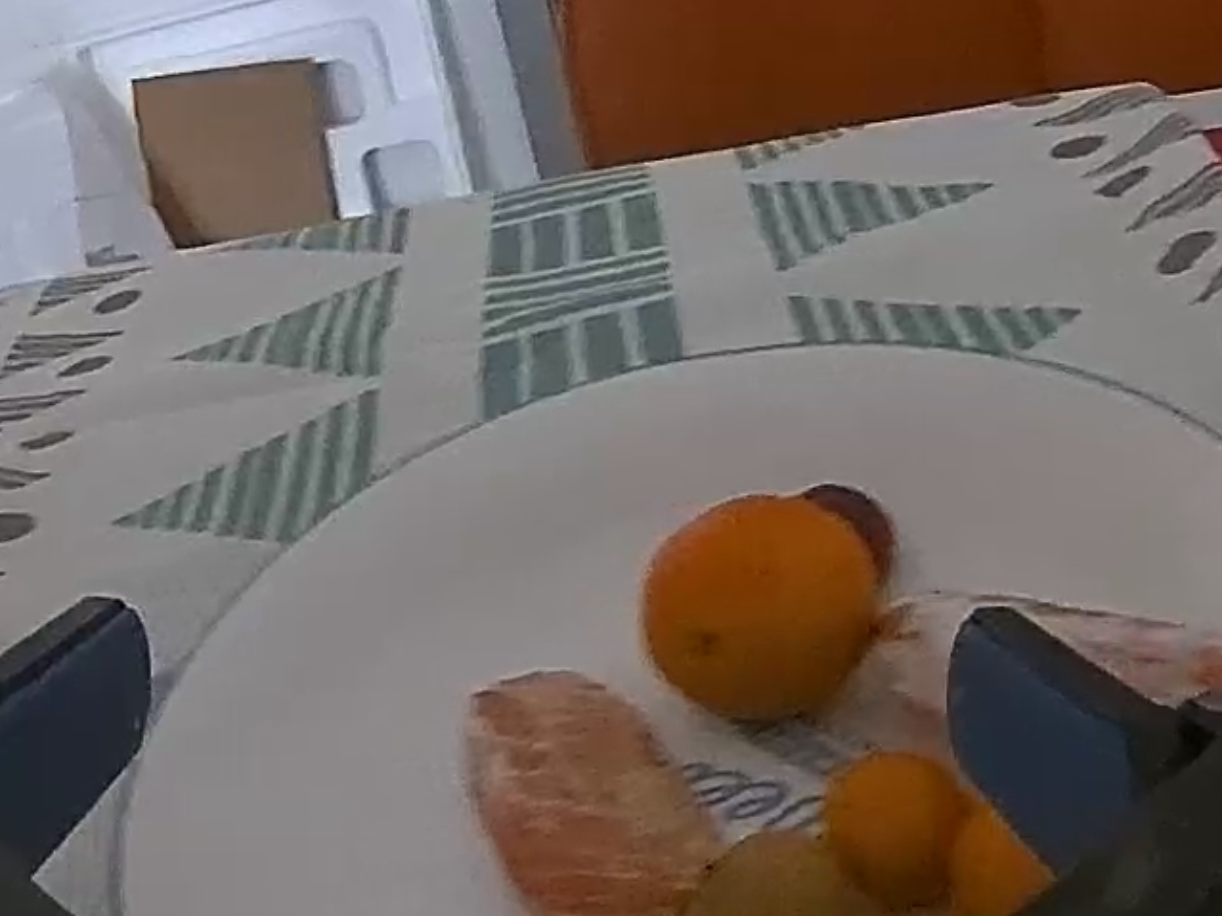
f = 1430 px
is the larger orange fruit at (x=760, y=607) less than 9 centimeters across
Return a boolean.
true
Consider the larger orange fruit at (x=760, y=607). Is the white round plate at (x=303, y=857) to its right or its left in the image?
left
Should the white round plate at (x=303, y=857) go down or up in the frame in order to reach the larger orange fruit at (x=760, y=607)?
up
